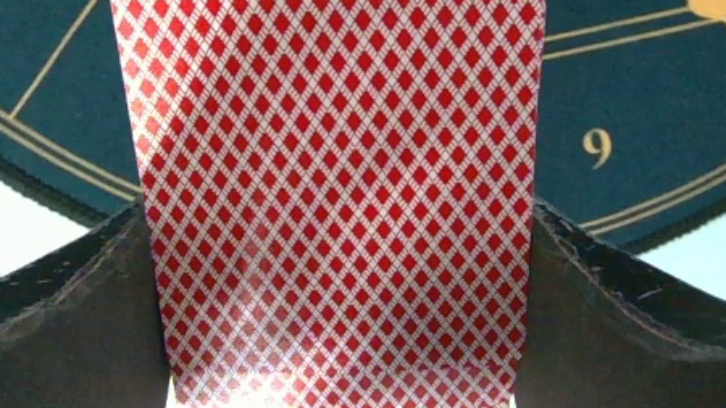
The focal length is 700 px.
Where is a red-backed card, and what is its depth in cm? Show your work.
Position in the image: (329, 12)
Edge pixels: (134, 134), (534, 134)
Size in pixels = 534 - 134 = 400 px
Physical size: about 6.1 cm
Distance from the camera = focal length * physical size / size in pixels = 700 * 6.1 / 400 = 10.7 cm
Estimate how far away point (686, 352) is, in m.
0.061
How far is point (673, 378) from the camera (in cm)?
6.3
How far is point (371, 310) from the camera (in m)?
0.116
